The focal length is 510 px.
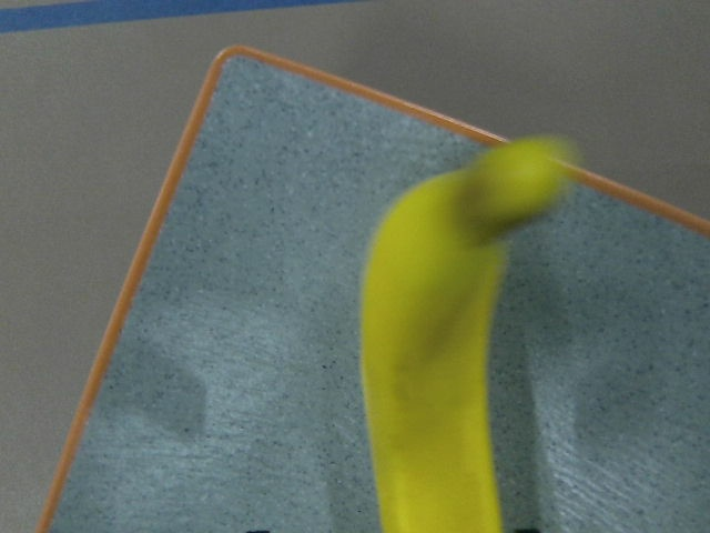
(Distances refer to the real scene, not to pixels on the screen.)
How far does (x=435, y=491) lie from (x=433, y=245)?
0.249 feet

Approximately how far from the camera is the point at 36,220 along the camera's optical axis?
0.733ft

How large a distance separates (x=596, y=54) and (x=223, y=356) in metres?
0.189

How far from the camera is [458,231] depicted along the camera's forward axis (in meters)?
0.150

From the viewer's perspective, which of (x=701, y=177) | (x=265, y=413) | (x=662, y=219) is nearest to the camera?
(x=662, y=219)

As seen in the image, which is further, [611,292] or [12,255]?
[12,255]

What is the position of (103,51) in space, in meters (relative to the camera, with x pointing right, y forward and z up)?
(-0.107, 0.219, 0.093)

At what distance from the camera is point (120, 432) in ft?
0.553

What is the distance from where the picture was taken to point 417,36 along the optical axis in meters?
0.214

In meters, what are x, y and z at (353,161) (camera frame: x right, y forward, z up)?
(-0.001, 0.163, 0.034)

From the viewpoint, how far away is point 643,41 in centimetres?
21.0

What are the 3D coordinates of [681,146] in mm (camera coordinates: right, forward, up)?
(134, 211, 50)

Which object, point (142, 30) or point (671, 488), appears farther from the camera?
point (142, 30)

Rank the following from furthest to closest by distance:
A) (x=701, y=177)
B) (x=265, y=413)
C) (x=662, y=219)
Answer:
1. (x=701, y=177)
2. (x=265, y=413)
3. (x=662, y=219)

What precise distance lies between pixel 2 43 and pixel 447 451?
245 mm

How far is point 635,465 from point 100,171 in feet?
0.771

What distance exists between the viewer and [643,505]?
6.69 inches

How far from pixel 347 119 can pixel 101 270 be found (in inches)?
5.28

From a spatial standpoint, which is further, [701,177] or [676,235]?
[701,177]

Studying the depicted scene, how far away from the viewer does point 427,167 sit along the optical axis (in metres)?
0.162

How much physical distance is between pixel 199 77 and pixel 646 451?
22.1 centimetres

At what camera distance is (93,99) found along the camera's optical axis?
0.722ft

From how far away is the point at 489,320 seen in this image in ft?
0.564
